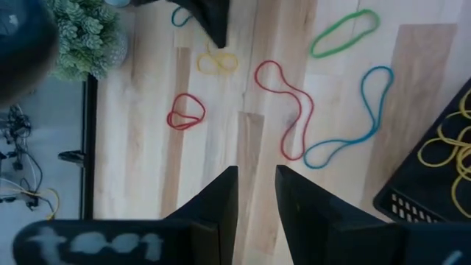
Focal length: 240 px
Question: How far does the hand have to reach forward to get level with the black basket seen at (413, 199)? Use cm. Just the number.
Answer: 11.2

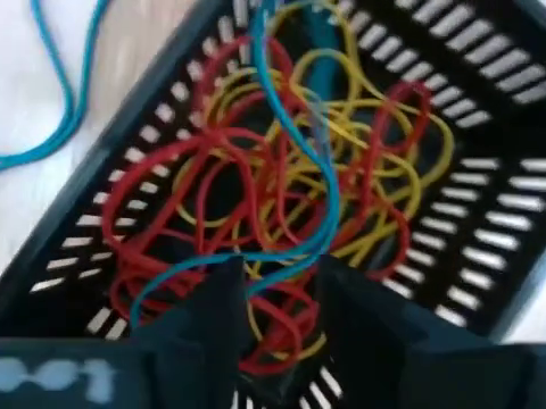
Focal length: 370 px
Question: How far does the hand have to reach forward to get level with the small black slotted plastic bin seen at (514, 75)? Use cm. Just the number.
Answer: 1.9

